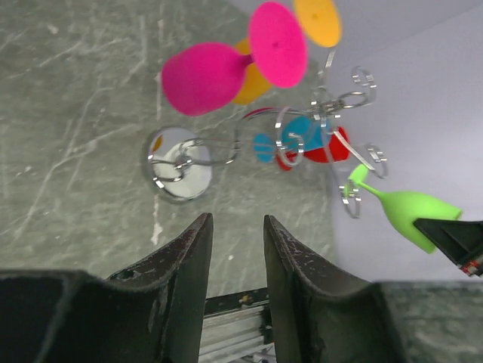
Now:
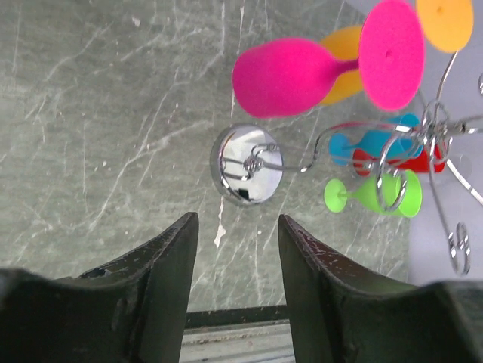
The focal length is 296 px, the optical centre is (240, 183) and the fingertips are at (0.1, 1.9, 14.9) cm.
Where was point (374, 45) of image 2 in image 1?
[263, 38]
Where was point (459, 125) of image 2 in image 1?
[337, 102]
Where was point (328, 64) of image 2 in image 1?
[237, 59]
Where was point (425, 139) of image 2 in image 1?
[317, 116]
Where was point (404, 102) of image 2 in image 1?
[294, 82]
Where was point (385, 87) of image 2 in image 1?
[277, 72]
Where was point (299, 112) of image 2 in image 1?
[221, 106]
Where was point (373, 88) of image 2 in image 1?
[266, 72]
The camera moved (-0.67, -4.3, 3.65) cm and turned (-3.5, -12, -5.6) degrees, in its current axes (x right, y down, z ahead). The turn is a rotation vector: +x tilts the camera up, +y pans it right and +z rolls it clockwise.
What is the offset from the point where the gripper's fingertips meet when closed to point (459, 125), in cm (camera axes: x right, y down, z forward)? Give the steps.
Match in image 1: (337, 102)
Lens distortion: small
Corrected for the turn = (337, 102) rotated by (3.5, 12, 5.6) degrees = (424, 87)
Disparity in y = 87 - 125 = -38 px
Pixels from centre = 87 - 183 = -96 px
Depth = (focal length * move down - pixels from centre * move ahead) / disparity = (296 * (-4.3) - (-96) * 3.65) / (-38) = (-1272.8 - (-350.4)) / (-38) = -922.4 / (-38) = 24.3 cm
Right of the camera ≈ 18.3 cm
Down from the camera ≈ -4.8 cm
From the fingertips = (right, down, depth) - fingertips = (18.3, -4.8, 24.3) - (0.1, 1.9, 14.9) = (18.2, -6.7, 9.4) cm
Would closing now pinch that exact spot? no
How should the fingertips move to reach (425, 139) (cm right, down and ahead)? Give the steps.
Match in image 1: (317, 116)
Lens distortion: small
Corrected for the turn = (317, 116) rotated by (3.5, 12, 5.6) degrees = (398, 102)
Disparity in y = 102 - 139 = -37 px
Pixels from centre = 102 - 183 = -81 px
Depth = (focal length * move down - pixels from centre * move ahead) / disparity = (296 * (-4.3) - (-81) * 3.65) / (-37) = (-1272.8 - (-295.65)) / (-37) = -977.15 / (-37) = 26.4 cm
Right of the camera ≈ 16.7 cm
Down from the camera ≈ -4.0 cm
From the fingertips = (right, down, depth) - fingertips = (16.7, -4.0, 26.4) - (0.1, 1.9, 14.9) = (16.6, -5.9, 11.5) cm
Would closing now pinch that exact spot? no
